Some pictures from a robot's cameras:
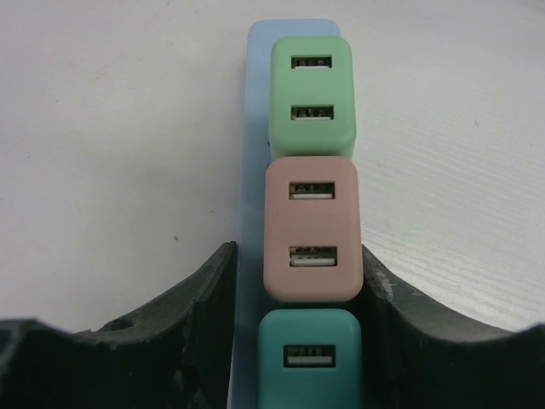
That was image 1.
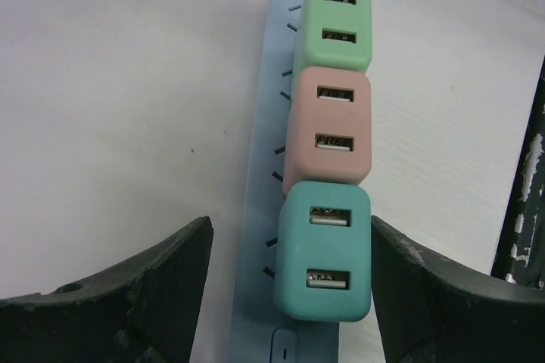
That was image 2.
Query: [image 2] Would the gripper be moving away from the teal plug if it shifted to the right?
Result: No.
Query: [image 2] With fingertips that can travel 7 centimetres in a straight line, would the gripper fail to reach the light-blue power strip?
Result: No.
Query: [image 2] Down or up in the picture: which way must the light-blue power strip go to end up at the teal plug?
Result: Up.
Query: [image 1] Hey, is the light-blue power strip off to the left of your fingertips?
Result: Yes.
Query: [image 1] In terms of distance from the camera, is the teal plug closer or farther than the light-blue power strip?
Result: Closer.
